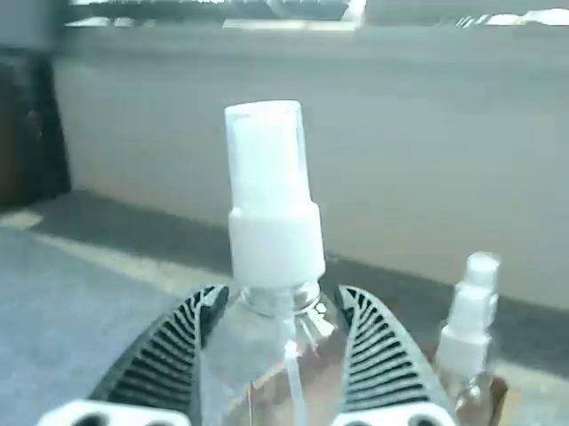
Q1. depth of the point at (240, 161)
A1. About 4.0 inches

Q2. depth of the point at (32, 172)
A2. About 26.8 inches

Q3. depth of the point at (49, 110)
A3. About 26.4 inches

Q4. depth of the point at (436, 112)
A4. About 16.6 inches

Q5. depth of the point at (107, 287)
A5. About 18.2 inches

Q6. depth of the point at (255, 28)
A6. About 18.6 inches

